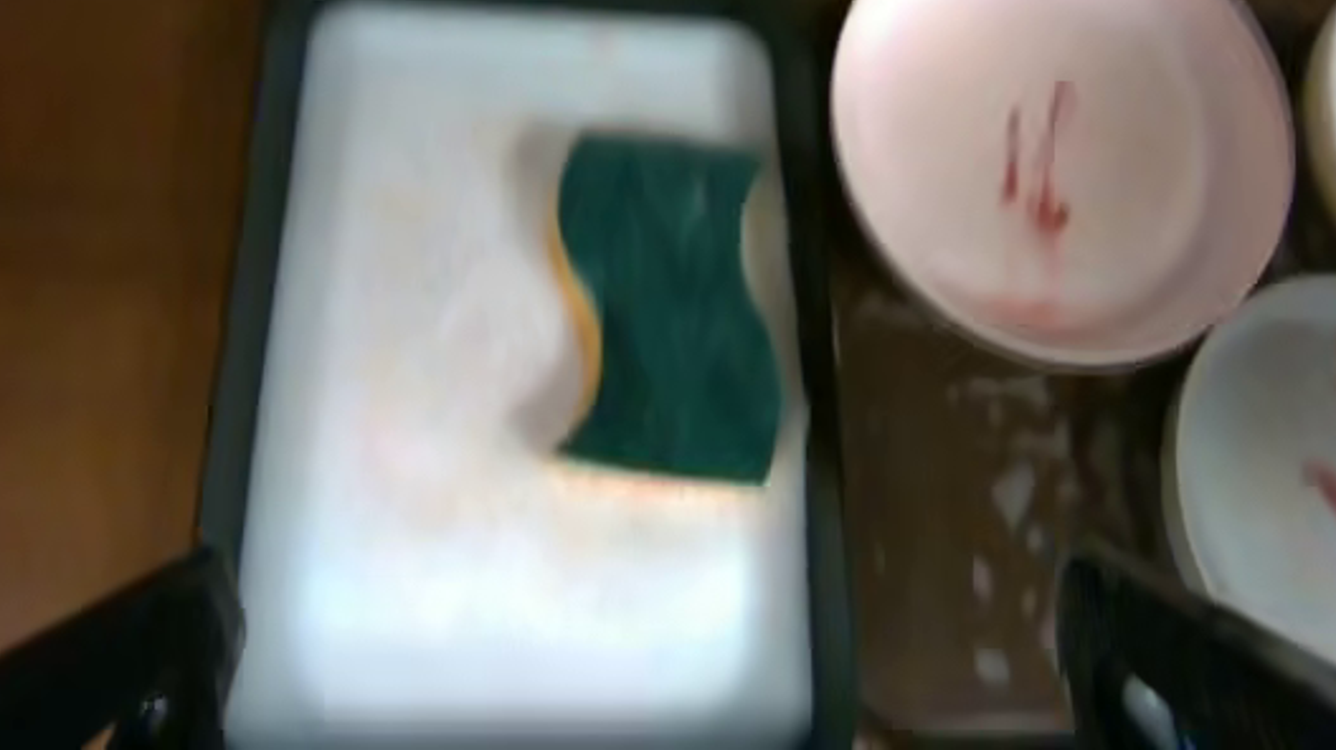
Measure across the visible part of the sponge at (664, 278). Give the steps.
True size: about 11.2 cm
Edge pixels: (658, 139), (674, 474)
Size in pixels = sqrt((674 - 658)^2 + (474 - 139)^2) = 335 px
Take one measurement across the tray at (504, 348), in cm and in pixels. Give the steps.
True size: about 20.3 cm
Edge pixels: (225, 347), (831, 351)
Size in pixels = sqrt((831 - 225)^2 + (351 - 347)^2) = 606 px
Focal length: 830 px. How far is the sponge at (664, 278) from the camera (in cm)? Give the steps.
Distance from the camera = focal length * true size / size in pixels = 830 * 11.2 / 335 = 27.7 cm
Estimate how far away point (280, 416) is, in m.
0.264
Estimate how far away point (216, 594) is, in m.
0.091
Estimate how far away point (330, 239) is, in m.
0.285
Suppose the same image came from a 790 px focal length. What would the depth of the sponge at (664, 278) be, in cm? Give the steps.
Distance from the camera = focal length * true size / size in pixels = 790 * 11.2 / 335 = 26.4 cm
